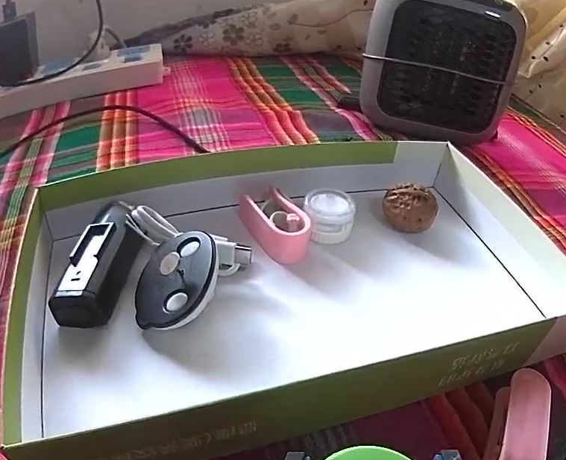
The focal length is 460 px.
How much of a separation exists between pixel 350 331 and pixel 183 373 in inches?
2.86

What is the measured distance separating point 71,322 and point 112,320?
0.019m

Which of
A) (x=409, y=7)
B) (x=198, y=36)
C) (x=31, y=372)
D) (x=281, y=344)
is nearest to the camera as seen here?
(x=31, y=372)

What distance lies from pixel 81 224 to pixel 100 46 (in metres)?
0.289

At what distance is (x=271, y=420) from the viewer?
136 millimetres

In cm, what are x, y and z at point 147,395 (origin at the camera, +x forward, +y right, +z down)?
(16.1, -5.3, 5.9)

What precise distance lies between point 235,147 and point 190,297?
0.548 ft

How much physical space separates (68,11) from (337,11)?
1.026 feet

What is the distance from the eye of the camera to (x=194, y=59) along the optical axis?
1.658 feet

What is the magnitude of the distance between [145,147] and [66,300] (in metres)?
0.166

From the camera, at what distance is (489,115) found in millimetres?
336

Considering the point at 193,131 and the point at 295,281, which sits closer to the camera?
the point at 295,281

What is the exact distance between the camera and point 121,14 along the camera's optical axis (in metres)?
0.490

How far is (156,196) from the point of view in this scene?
239mm

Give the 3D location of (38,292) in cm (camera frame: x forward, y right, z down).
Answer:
(18.8, -11.2, 2.1)

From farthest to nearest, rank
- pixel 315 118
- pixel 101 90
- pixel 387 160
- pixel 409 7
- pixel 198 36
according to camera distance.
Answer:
pixel 198 36 > pixel 101 90 > pixel 315 118 > pixel 409 7 > pixel 387 160

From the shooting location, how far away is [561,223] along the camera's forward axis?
0.943ft

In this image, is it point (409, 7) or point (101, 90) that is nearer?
point (409, 7)

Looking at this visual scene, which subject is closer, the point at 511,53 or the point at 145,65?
the point at 511,53

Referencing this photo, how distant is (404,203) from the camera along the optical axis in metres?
0.241

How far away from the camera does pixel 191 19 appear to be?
1.684ft

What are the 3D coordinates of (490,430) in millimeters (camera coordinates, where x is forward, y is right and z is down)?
(147, 77, 73)

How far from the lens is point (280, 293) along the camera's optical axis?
0.207 metres
